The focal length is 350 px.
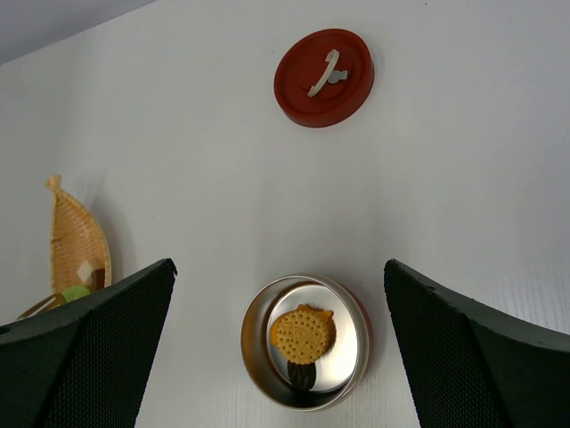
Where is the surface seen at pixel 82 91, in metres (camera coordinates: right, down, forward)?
(-0.356, -0.220, 0.607)

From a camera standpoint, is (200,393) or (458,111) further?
(200,393)

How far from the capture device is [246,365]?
31.9 centimetres

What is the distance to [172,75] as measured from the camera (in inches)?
20.45

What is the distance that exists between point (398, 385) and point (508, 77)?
0.303 meters

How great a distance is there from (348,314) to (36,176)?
0.590 metres

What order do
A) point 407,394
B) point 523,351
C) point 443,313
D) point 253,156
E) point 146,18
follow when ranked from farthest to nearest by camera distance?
point 146,18 > point 253,156 > point 407,394 > point 443,313 > point 523,351

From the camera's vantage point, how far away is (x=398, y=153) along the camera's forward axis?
353mm

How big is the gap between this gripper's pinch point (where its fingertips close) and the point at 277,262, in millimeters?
232

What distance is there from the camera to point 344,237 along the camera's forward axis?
0.355 m

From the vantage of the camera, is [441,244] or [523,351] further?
[441,244]

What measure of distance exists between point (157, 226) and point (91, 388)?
1.298 feet

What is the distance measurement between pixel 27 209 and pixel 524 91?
2.376ft

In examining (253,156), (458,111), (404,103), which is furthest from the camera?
(253,156)

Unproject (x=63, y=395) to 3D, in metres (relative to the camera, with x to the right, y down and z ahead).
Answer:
(-0.049, 0.039, 0.076)

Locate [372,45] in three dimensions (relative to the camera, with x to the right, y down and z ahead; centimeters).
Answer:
(10.0, -19.5, 39.4)

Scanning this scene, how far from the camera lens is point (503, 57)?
33.2cm

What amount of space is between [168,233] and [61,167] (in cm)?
27.9

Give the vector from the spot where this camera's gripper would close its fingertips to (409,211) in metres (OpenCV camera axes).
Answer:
(0.123, -0.025, 0.186)

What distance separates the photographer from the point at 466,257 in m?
0.306

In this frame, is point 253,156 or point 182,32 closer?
point 253,156

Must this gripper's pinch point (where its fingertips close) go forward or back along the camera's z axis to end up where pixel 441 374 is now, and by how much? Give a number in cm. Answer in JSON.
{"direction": "back", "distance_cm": 5.3}

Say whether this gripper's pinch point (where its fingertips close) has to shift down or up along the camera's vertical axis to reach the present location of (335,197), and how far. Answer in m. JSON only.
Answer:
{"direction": "up", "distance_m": 0.040}

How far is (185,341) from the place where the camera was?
40.3 cm

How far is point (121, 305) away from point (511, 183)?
1.068 ft

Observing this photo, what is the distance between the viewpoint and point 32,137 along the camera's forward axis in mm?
638

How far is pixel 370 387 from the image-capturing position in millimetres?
314
